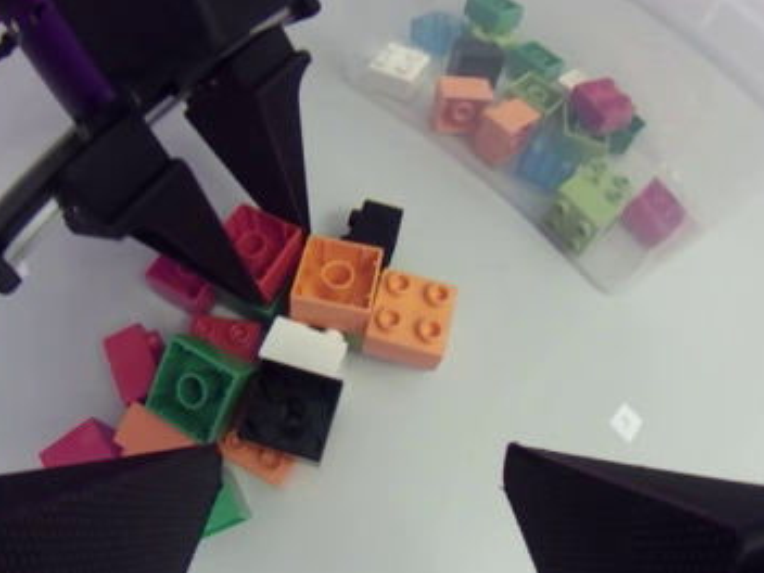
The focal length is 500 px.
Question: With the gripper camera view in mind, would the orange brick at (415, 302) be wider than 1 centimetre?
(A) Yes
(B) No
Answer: (A)

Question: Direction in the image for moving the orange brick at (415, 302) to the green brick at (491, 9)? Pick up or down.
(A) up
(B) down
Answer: (A)

